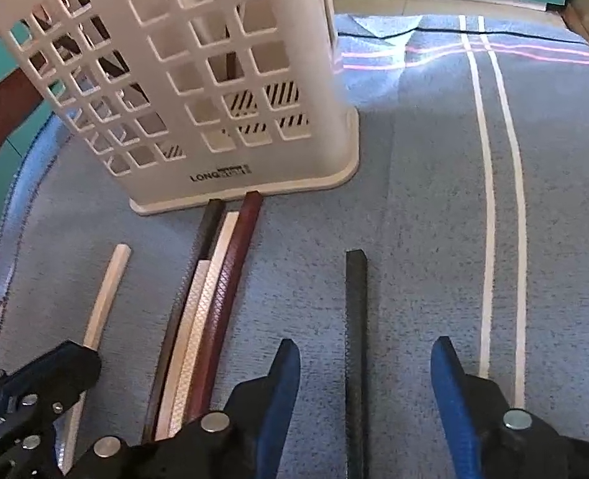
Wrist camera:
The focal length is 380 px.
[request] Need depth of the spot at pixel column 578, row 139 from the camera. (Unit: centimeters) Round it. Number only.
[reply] 15
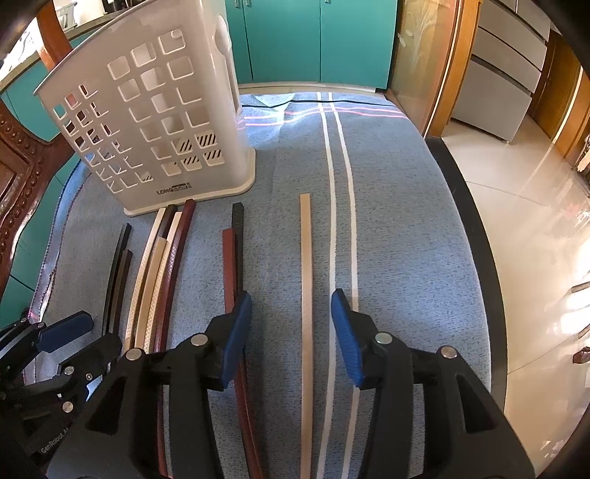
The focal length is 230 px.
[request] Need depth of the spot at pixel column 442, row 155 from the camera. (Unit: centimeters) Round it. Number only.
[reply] 88
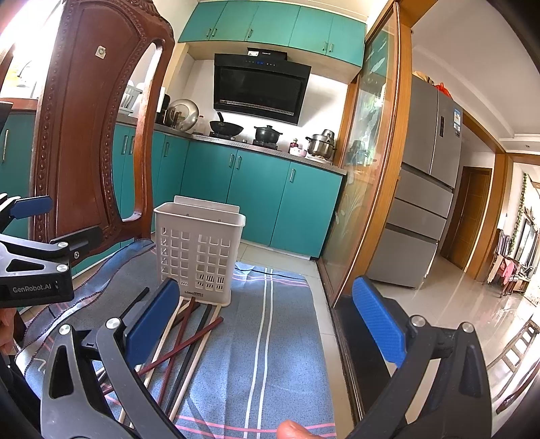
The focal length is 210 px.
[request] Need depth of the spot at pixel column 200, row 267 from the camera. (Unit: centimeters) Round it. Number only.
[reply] 32
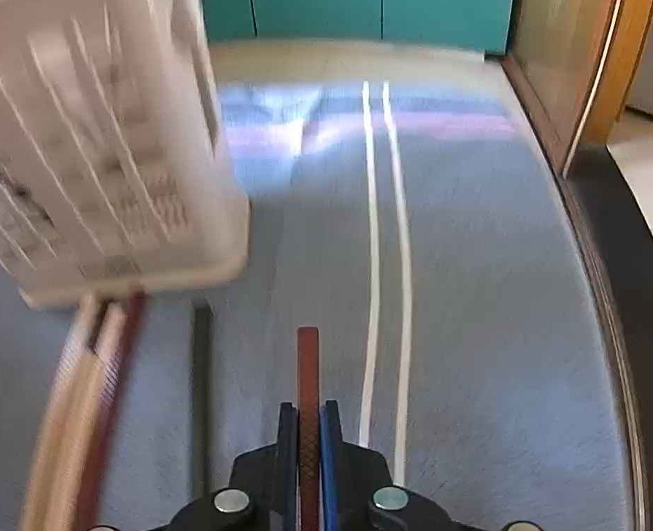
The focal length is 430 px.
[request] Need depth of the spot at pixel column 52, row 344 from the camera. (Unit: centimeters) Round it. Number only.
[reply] 18
